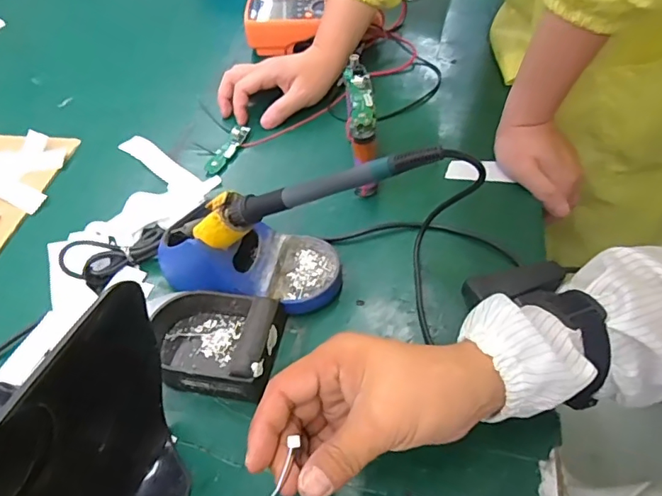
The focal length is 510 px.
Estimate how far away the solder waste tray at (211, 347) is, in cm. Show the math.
Endpoints: (151, 320), (286, 320)
Real size ≈ 10.8 cm
Apparent size = 286 - 151 = 135 px
Depth = focal length × real size / apparent size = 510 × 10.8 / 135 = 40.8 cm
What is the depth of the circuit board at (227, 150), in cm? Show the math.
Endpoints: (245, 126), (208, 176)
Real size ≈ 7.0 cm
Apparent size = √((245 - 208)² + (176 - 126)²) = 62 px
Depth = focal length × real size / apparent size = 510 × 7.0 / 62 = 57.6 cm
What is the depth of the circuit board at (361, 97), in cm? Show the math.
Endpoints: (358, 64), (366, 140)
Real size ≈ 7.3 cm
Apparent size = √((366 - 358)² + (140 - 64)²) = 76 px
Depth = focal length × real size / apparent size = 510 × 7.3 / 76 = 49.0 cm
